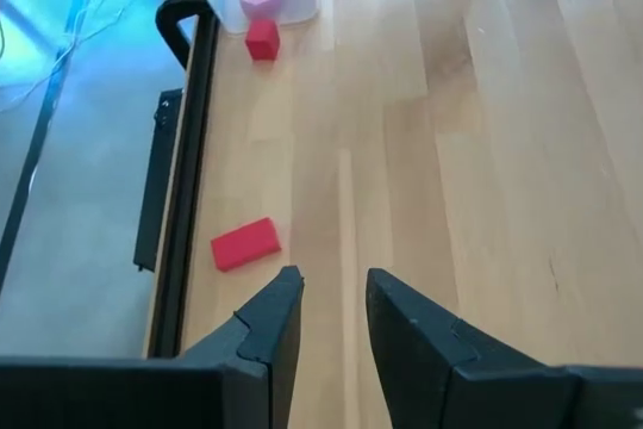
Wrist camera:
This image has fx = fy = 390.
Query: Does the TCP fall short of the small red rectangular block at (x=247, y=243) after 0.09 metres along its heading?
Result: yes
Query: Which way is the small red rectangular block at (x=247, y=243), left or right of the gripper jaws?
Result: left
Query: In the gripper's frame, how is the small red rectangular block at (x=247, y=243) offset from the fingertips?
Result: left 0.060 metres / down 0.087 metres / forward 0.230 metres
